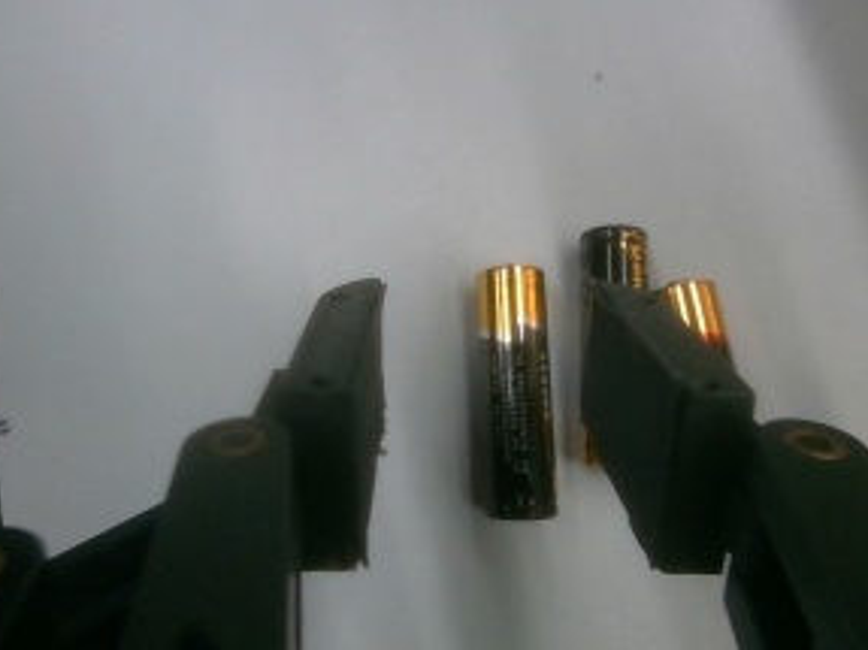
Query: With the gripper opened to 1 in, will the cylindrical battery located at x=509, y=285 fit between the fingers? Write 1 for yes and 0 for no.
Result: 1
Query: Whats the length of the cylindrical battery located at x=509, y=285
Result: 1.9 in.
